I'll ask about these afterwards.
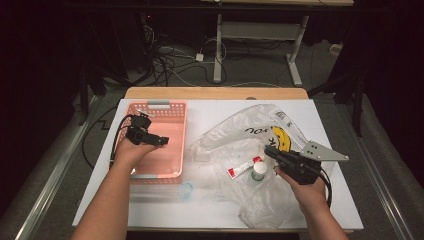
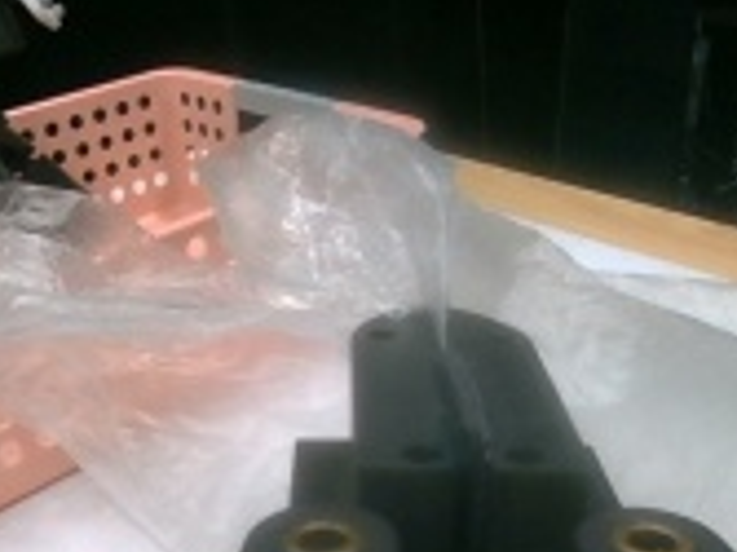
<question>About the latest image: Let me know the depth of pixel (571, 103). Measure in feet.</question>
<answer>5.0</answer>
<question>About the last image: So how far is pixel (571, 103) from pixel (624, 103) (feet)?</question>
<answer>0.5</answer>
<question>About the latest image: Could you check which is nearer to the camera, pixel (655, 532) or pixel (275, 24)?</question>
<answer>pixel (655, 532)</answer>
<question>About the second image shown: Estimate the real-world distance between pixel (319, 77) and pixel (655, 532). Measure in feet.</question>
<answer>5.4</answer>
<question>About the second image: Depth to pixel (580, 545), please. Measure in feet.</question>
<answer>0.2</answer>
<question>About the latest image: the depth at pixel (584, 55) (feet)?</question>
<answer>5.0</answer>
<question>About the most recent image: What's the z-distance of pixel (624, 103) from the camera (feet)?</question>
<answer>5.3</answer>
